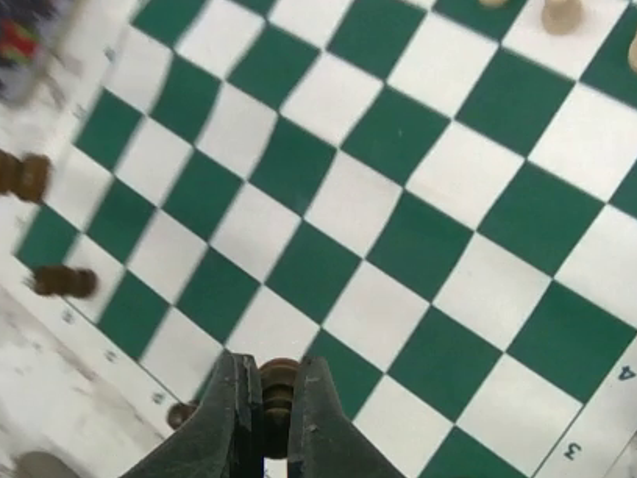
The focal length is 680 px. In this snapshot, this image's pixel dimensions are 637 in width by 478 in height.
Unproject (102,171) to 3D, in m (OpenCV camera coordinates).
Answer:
(-0.119, -0.037, 0.374)

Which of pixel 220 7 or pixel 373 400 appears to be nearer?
pixel 373 400

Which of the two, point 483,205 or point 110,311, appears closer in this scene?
point 483,205

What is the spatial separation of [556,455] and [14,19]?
1.132ft

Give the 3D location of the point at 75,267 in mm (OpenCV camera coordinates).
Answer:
(-135, 16, 373)

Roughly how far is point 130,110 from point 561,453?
27.4 cm

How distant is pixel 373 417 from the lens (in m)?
0.298

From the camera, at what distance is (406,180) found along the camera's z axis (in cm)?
30.6

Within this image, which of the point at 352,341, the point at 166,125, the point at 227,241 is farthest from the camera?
the point at 166,125

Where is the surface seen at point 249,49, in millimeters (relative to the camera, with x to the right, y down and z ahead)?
(-35, -95, 347)

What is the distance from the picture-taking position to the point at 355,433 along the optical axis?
0.316 feet

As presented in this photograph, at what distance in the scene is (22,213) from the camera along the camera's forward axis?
394mm

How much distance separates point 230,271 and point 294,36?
119 mm

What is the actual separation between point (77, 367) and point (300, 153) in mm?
171

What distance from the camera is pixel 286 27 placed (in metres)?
0.340

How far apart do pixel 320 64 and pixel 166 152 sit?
9.4 centimetres

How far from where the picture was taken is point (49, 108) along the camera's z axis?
39.6 centimetres

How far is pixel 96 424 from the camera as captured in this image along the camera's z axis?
1.172ft

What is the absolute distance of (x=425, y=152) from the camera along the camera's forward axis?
305 millimetres

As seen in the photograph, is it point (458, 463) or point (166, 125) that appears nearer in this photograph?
point (458, 463)

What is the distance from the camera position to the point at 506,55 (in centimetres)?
29.7

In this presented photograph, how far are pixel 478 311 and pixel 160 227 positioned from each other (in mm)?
169

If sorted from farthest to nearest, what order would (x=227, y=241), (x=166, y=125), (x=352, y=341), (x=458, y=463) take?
(x=166, y=125) > (x=227, y=241) > (x=352, y=341) > (x=458, y=463)
